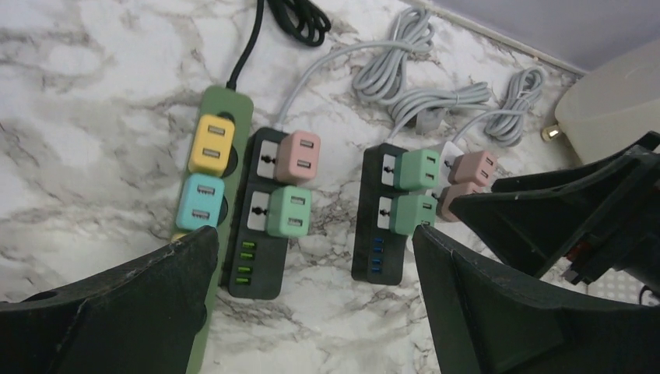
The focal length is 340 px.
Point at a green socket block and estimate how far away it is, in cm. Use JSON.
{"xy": [416, 167], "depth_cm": 35.4}
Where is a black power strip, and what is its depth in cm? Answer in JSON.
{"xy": [379, 249], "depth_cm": 36.8}
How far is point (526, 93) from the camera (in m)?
0.538
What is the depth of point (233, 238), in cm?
31.0
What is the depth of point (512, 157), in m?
0.550
